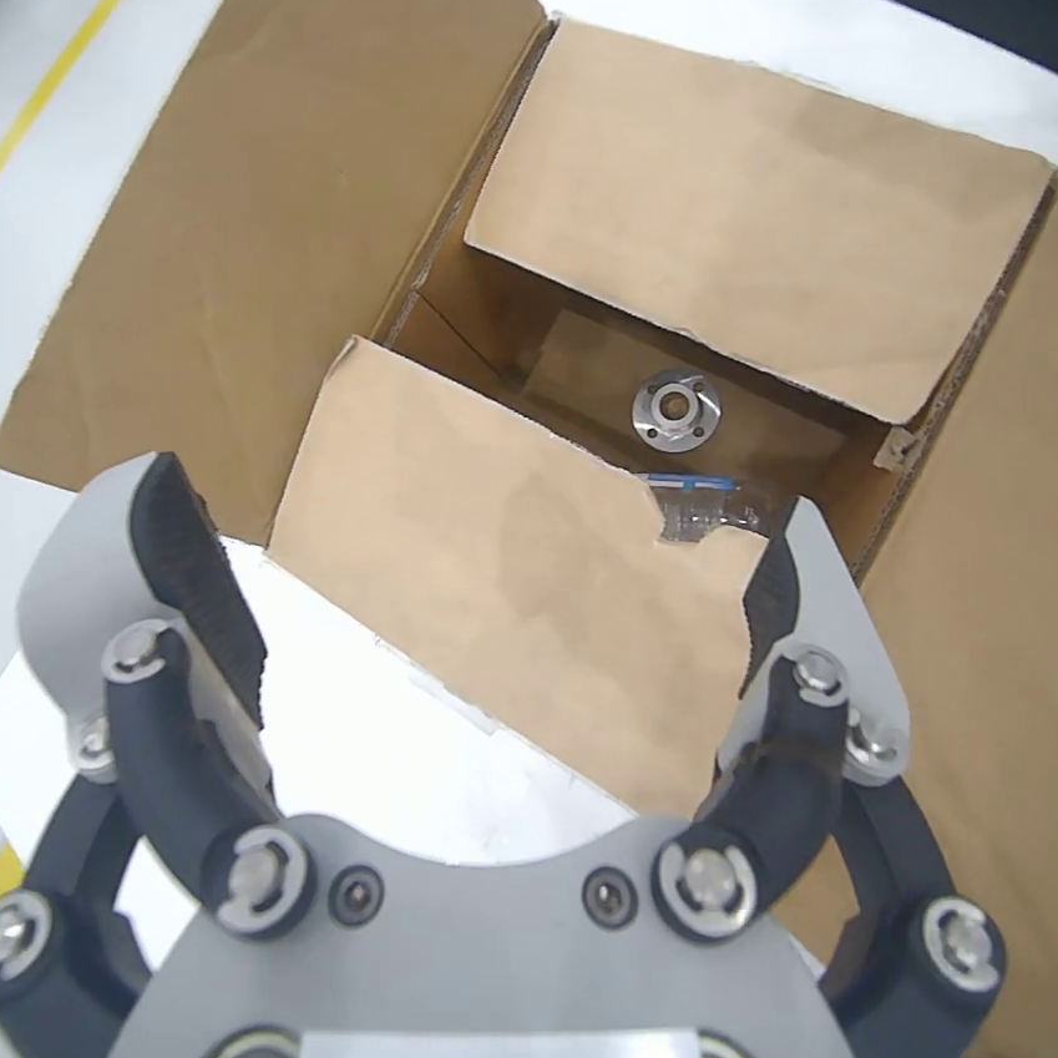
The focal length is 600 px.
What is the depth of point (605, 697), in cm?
22.9
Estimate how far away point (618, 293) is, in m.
0.277
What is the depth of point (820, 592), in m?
0.098
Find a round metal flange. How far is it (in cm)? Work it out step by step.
Position in the image: (674, 409)
Edge pixels: (632, 412), (720, 412)
Size in pixels = 720 - 632 = 88 px
Physical size ≈ 5.6 cm
Distance from the camera = focal length * physical size / size in pixels = 600 * 5.6 / 88 = 38.2 cm
